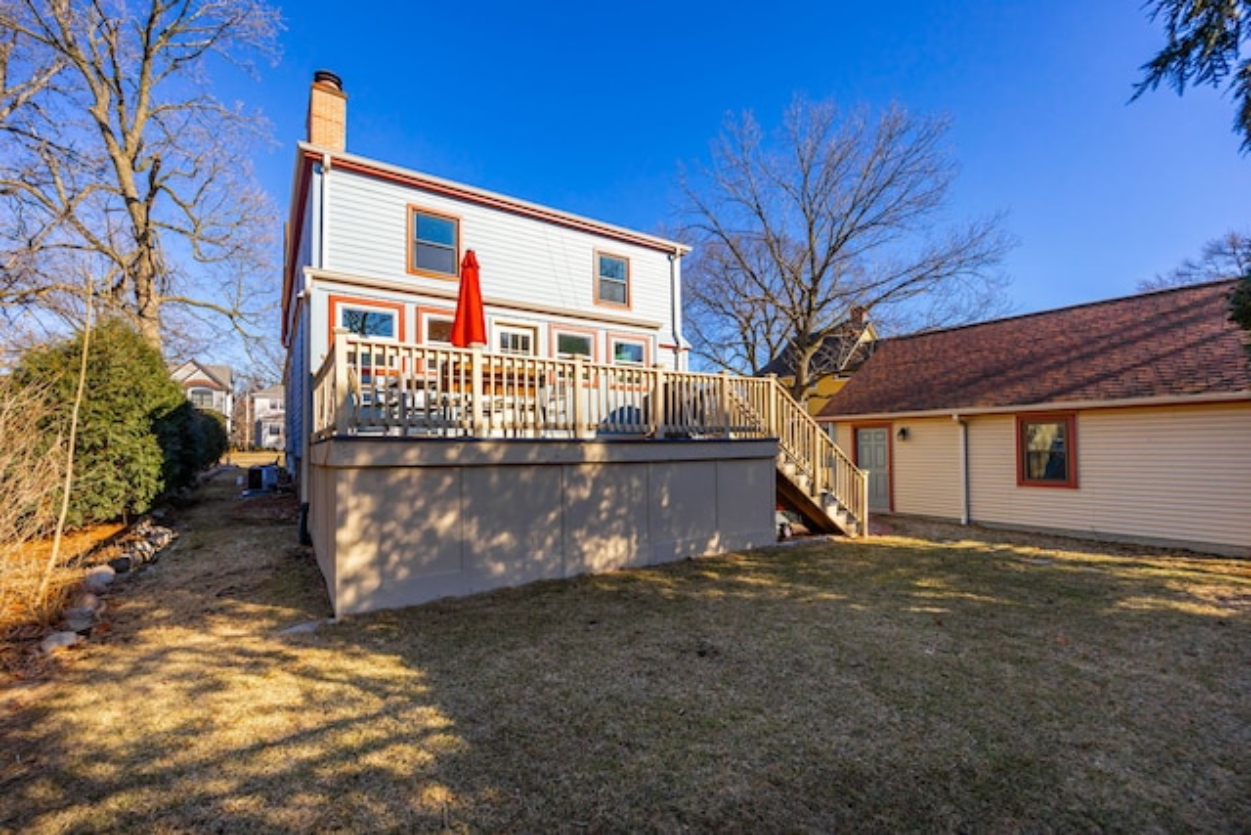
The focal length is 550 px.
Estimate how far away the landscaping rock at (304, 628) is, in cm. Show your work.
Opposite edges: (281, 631), (322, 624)
Actual size ≈ 35.2 cm
Apparent size = sqrt((322 - 281)^2 + (631 - 624)^2) = 42 px
Depth = focal length * actual size / apparent size = 550 * 35.2 / 42 = 461.0 cm
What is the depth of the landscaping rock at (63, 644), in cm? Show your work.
Opposite edges: (40, 650), (82, 637)
Actual size ≈ 34.7 cm
Apparent size = sqrt((82 - 40)^2 + (650 - 637)^2) = 44 px
Depth = focal length * actual size / apparent size = 550 * 34.7 / 44 = 433.8 cm
